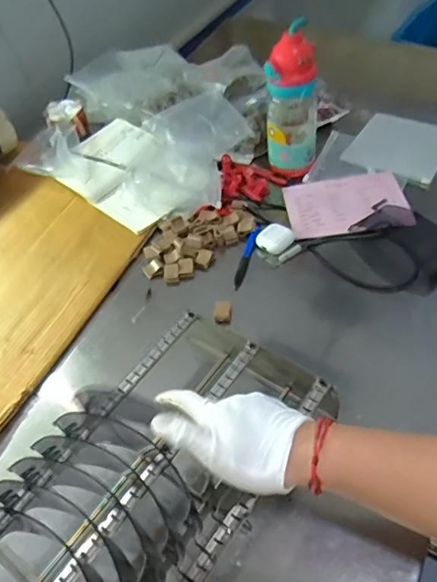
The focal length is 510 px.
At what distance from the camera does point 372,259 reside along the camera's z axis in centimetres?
73.7

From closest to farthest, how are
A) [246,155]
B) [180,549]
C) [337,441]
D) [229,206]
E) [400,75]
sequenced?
[337,441], [180,549], [229,206], [246,155], [400,75]

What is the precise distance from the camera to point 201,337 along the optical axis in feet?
2.028

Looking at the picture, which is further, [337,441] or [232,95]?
[232,95]

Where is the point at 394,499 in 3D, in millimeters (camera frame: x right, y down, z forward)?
(129, 153, 367)

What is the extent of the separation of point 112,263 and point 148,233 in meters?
0.068

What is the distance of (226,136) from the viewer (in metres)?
0.831

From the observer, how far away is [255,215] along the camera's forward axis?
2.499 ft

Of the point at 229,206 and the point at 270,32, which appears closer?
the point at 229,206

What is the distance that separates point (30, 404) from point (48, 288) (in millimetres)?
172

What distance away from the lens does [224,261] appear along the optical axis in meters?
0.738

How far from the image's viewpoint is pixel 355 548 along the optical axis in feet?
1.504

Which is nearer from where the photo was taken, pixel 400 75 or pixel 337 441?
pixel 337 441

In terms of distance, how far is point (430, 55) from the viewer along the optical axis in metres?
1.439

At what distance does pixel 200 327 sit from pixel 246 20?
1317mm

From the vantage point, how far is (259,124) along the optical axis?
0.854 metres

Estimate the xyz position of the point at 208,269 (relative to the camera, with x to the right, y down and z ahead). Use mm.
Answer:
(-14, -31, 722)

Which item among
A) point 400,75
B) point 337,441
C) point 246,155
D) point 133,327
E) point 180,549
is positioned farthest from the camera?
point 400,75

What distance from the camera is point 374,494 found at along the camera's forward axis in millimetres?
370

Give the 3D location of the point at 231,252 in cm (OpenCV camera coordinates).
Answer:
(1.9, -5.6, 74.1)

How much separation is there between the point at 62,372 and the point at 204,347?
176 mm

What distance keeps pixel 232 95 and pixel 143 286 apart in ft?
1.356

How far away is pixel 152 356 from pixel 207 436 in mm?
183
